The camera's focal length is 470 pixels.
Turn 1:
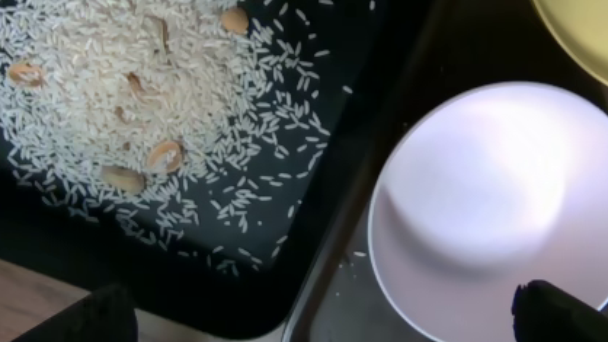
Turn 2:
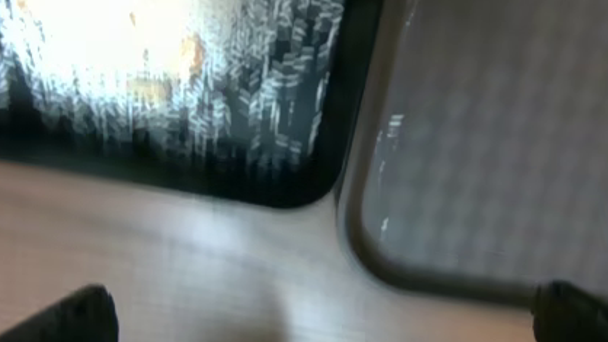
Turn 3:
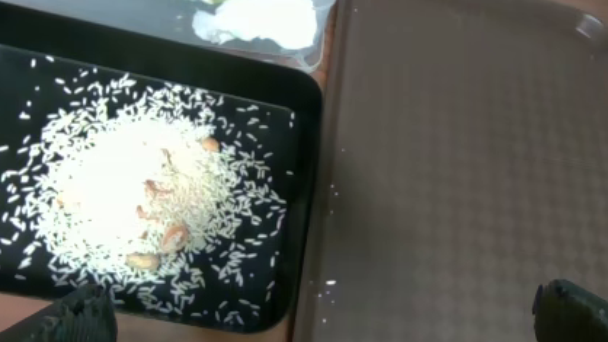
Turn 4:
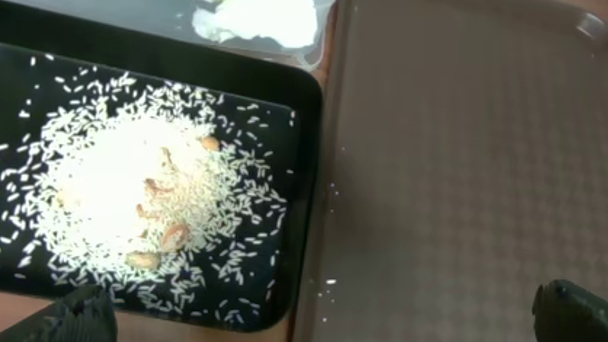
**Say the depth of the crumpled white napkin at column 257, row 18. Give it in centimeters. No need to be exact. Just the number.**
36

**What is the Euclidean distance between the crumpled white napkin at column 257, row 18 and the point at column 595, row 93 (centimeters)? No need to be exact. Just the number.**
33

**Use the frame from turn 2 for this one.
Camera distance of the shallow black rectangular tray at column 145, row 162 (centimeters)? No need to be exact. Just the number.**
24

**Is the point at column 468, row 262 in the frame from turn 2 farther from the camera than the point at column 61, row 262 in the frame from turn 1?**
yes

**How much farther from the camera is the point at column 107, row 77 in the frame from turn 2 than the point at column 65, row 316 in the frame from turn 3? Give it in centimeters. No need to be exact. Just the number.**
15

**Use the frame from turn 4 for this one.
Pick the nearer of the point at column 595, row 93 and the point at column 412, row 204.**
point at column 412, row 204

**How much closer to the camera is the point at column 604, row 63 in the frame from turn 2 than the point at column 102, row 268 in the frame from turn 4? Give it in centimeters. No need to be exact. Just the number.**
6

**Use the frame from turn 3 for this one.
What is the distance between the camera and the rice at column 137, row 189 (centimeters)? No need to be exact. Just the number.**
33

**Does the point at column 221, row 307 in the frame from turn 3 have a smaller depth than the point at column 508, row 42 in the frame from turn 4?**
yes

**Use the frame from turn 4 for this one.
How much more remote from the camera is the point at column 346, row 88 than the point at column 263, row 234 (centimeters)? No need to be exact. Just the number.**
6

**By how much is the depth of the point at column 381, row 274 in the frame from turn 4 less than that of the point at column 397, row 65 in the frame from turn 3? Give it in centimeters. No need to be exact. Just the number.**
8

